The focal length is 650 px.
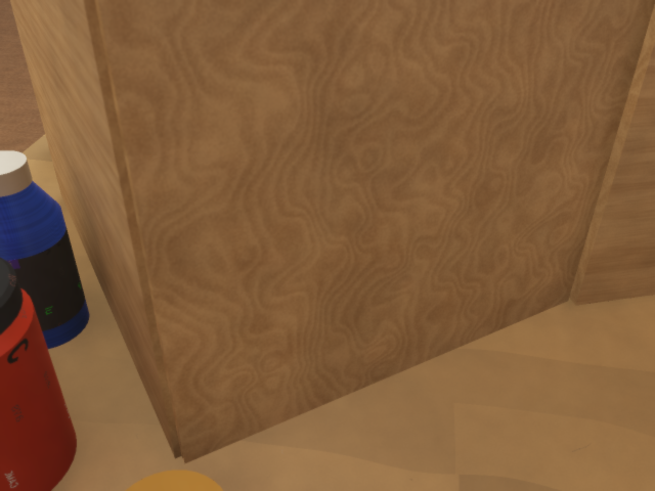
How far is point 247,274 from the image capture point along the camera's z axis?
0.957 feet

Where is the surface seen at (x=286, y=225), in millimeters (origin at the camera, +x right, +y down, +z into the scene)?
(-18, -9, 288)

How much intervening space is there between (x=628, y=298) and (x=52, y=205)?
0.380m

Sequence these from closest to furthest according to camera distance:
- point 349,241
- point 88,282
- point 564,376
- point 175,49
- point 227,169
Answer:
point 175,49, point 227,169, point 349,241, point 564,376, point 88,282

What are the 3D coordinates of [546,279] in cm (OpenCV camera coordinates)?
(14.2, 2.2, 42.0)

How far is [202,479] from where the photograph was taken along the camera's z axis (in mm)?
308

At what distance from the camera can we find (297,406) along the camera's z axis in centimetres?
35.9

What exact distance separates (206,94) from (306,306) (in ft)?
0.409

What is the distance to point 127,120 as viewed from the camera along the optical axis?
228 millimetres

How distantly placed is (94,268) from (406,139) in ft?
0.879

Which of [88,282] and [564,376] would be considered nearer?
[564,376]

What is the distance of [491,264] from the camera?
15.00 inches

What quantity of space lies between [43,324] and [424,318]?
230 mm

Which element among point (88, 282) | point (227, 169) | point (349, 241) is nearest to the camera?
point (227, 169)

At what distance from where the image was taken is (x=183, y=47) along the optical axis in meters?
0.224

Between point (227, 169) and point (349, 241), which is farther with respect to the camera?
point (349, 241)

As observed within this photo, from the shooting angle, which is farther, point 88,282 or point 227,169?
point 88,282

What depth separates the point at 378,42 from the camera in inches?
10.33

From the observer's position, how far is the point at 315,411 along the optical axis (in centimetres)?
36.6

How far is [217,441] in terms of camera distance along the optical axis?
0.341 metres

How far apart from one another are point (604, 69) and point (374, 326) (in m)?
0.183

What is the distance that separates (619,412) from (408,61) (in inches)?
9.30

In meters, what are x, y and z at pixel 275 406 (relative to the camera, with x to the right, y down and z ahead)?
(-0.028, 0.087, 0.350)
